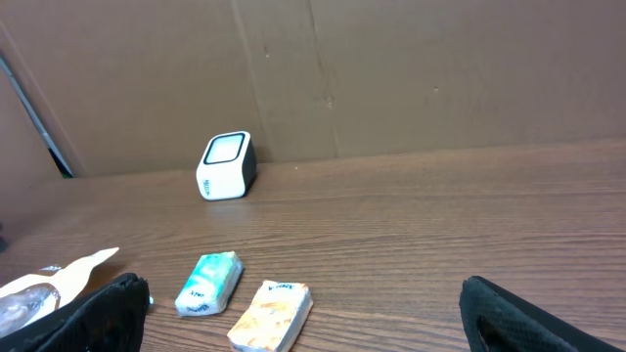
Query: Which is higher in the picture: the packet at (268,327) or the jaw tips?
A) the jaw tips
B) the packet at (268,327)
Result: A) the jaw tips
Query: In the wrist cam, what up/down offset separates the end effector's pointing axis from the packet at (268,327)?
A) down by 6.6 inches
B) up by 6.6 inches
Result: A) down by 6.6 inches
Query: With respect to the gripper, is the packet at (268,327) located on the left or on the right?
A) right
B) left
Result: B) left
